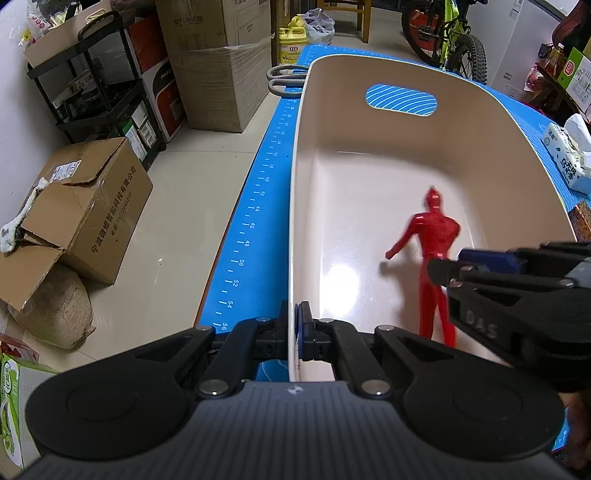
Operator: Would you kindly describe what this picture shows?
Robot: A black gripper is at the edge of a beige plastic basin holding a red human-shaped figure, on a blue mat in a cluttered room with cardboard boxes.
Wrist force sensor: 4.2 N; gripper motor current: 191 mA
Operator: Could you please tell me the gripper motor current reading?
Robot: 191 mA
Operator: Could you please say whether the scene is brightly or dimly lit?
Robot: Brightly lit
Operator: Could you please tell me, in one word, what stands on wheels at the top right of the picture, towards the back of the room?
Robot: Bicycle
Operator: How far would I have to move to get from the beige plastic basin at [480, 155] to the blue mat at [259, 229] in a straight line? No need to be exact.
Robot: 0.25 m
